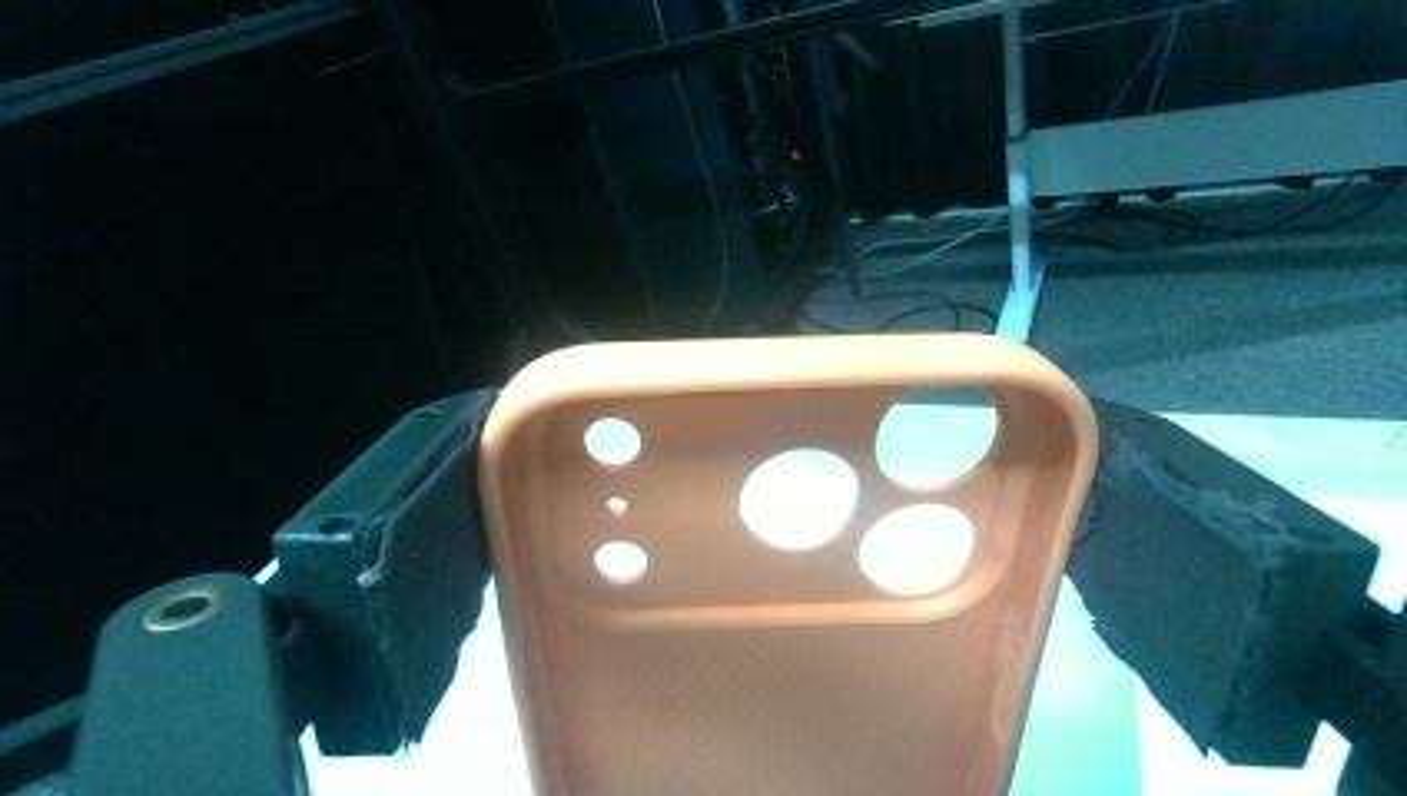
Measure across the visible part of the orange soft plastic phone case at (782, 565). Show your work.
Physical size ~ 7.0 cm
Opposite edges: (496, 565), (1063, 565)
Size in the image = 1063 - 496 = 567 px
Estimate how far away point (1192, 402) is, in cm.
131.0
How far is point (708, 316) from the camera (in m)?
1.72
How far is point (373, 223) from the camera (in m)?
1.35
